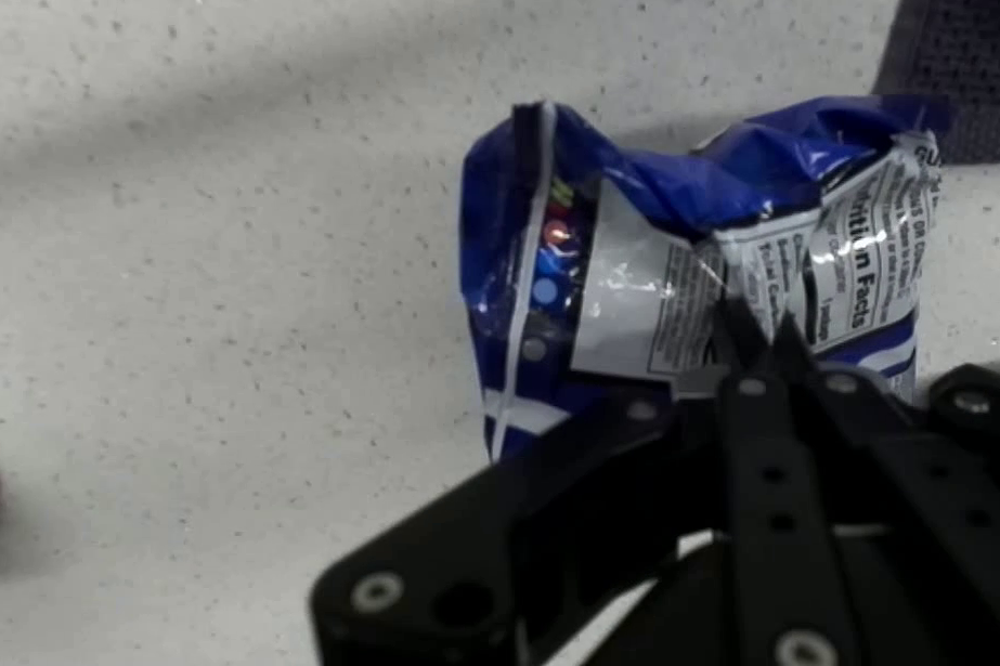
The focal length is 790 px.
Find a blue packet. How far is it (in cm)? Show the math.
Location: (618, 236)
Endpoints: (460, 281), (918, 274)
Size in pixels = sqrt((918 - 460)^2 + (281 - 274)^2) = 458 px
Actual size: about 9.9 cm
Distance from the camera = focal length * actual size / size in pixels = 790 * 9.9 / 458 = 17.1 cm
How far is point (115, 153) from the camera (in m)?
0.222
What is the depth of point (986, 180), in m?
0.242
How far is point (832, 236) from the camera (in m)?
0.165
